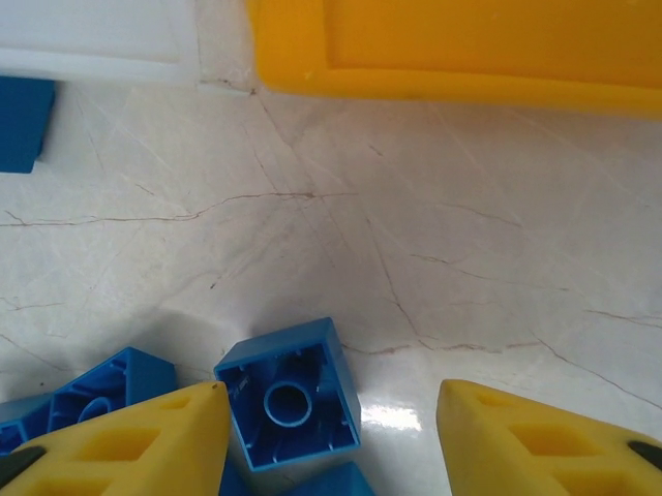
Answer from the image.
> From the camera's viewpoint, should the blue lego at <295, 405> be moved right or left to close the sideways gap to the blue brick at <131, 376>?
left
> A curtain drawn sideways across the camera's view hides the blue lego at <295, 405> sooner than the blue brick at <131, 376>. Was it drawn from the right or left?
right
